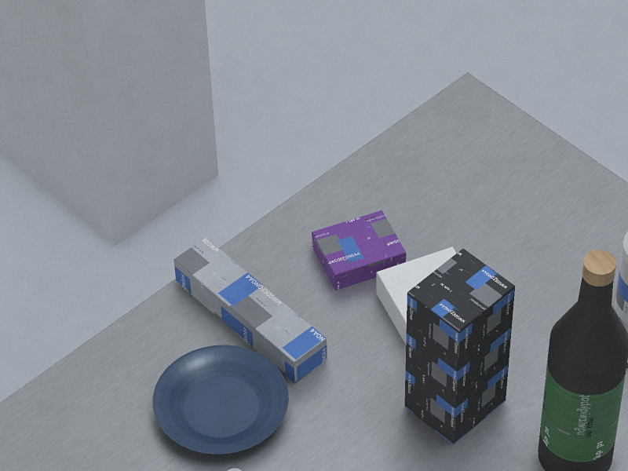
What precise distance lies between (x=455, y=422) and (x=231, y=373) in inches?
9.83

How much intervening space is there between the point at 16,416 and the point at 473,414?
475mm

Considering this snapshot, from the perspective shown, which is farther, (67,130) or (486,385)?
(67,130)

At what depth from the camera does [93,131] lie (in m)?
3.37

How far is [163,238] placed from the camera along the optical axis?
3575mm

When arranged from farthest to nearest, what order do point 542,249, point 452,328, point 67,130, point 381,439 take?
point 67,130
point 542,249
point 381,439
point 452,328

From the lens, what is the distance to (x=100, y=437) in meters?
2.16

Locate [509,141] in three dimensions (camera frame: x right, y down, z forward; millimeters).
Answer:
(227, -109, 2424)

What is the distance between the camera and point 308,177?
12.016 ft

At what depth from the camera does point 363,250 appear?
228.1cm

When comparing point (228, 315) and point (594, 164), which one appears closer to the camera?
point (228, 315)

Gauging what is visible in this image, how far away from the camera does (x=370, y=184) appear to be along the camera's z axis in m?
2.38

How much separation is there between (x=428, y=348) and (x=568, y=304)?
0.26 m

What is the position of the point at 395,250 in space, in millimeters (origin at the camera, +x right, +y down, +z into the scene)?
(89, 17, 2281)

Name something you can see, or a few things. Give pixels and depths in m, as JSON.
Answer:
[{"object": "plate", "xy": [220, 399], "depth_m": 2.180}]

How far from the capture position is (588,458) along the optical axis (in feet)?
6.80

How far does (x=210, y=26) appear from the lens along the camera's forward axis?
3.92 m

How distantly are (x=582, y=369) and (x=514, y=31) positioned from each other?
2.00 meters
